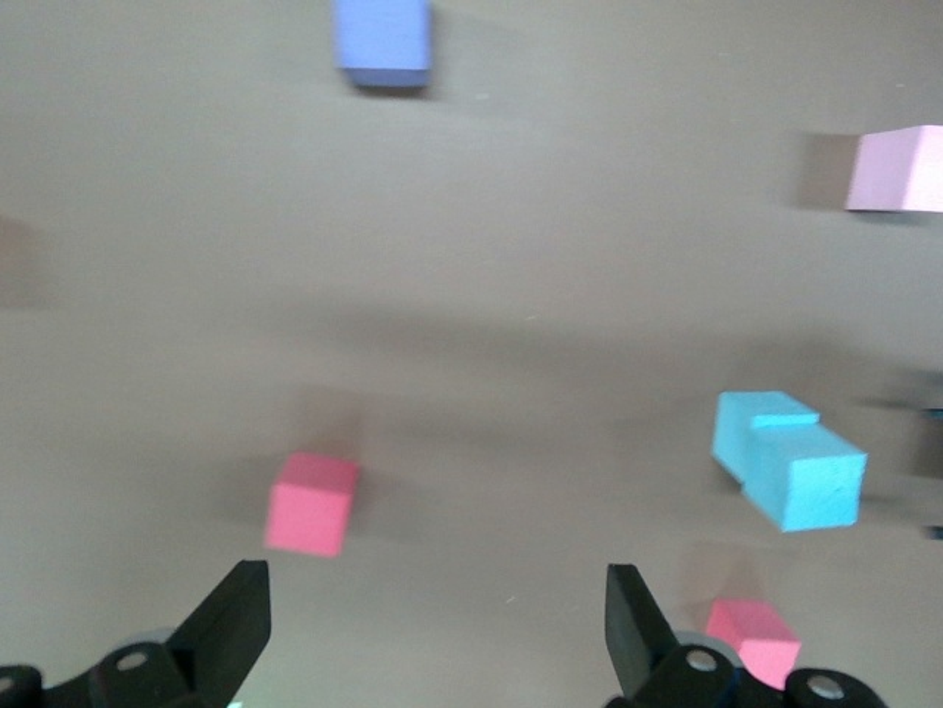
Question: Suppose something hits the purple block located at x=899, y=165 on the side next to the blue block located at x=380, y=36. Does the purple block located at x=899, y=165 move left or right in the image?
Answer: right

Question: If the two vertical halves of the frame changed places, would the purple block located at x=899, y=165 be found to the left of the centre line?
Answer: yes

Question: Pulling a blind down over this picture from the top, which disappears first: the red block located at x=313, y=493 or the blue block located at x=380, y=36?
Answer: the blue block

